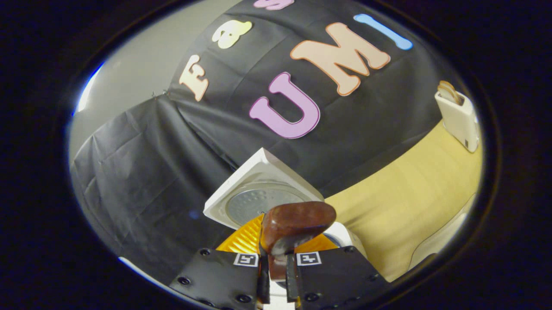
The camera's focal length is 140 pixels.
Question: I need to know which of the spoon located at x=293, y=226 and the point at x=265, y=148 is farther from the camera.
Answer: the point at x=265, y=148

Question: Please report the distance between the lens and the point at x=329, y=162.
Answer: 23.6 inches

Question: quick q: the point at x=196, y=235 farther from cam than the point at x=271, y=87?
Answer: yes

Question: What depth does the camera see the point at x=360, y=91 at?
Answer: 15.6 inches

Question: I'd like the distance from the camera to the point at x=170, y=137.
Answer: 26.7 inches

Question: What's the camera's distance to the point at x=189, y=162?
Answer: 27.8 inches

